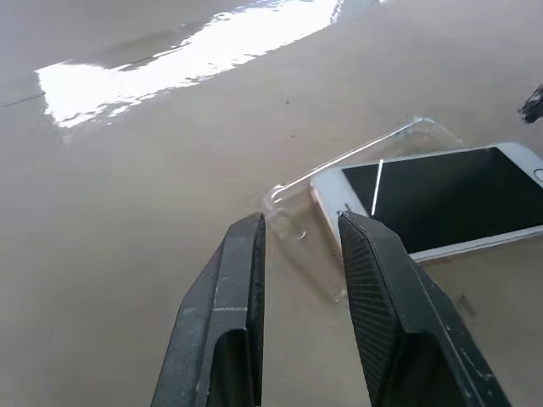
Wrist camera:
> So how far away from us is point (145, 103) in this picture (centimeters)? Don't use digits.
Seventeen centimetres
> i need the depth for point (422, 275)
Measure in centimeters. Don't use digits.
Seven centimetres
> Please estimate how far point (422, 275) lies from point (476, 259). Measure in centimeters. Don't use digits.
Eight centimetres
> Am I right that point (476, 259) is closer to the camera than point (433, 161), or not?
Yes
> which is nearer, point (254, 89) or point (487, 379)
Point (487, 379)
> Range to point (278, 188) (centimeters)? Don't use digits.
Fifteen centimetres
